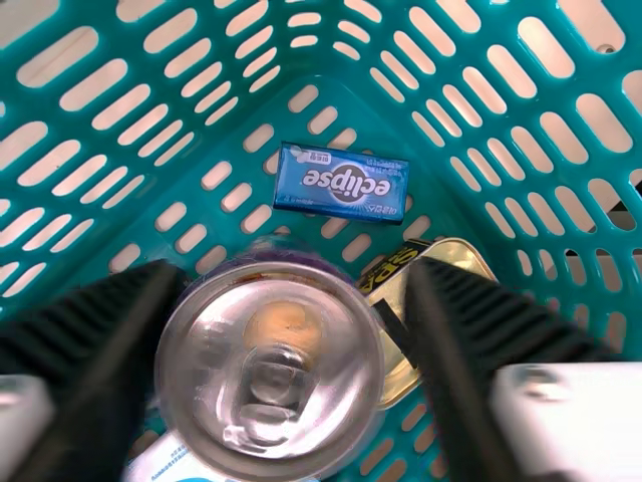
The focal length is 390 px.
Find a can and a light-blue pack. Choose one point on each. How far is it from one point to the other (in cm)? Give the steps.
Can: at (271, 351), depth ≈ 9.2 cm
Light-blue pack: at (337, 183), depth ≈ 22.2 cm
Gap across the image ≈ 6.0 cm
Depth gap = 22.2 - 9.2 = 13.0 cm
Straight-line distance = √(gap across the image² + depth gap²) = √(6.0² + 13.0²) = 14.3 cm
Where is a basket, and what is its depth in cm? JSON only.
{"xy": [147, 110], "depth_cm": 15.9}
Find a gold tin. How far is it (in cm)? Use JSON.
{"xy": [384, 281], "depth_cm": 20.5}
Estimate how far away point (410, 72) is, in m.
0.195
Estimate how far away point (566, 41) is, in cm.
12.7
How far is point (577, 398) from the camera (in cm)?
6.3
